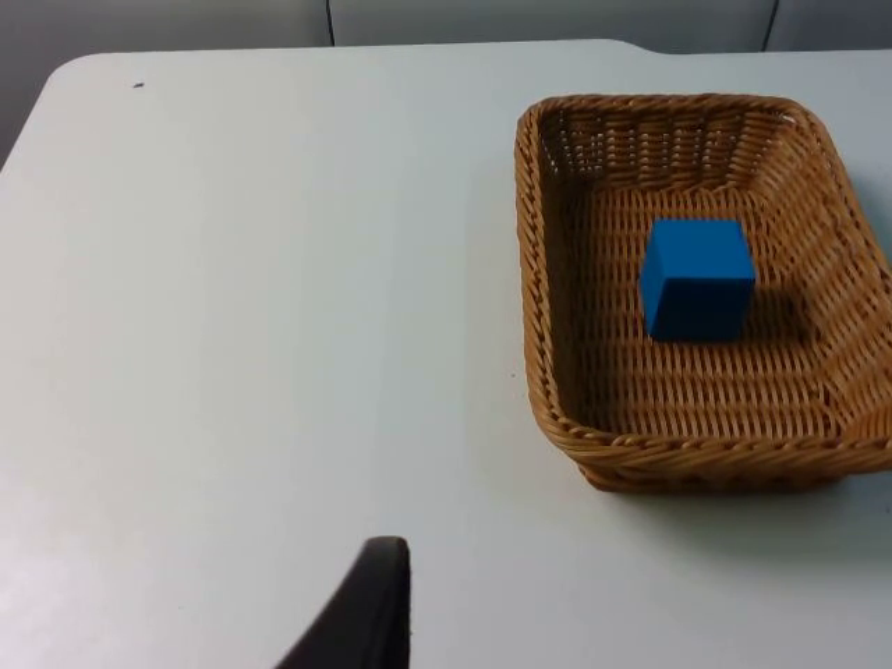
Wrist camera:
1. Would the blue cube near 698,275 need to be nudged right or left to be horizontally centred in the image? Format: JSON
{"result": "left"}
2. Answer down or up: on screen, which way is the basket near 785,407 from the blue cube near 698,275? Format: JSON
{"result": "down"}
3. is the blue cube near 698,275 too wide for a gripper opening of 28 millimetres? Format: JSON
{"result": true}
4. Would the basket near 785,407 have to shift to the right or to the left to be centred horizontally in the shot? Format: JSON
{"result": "left"}
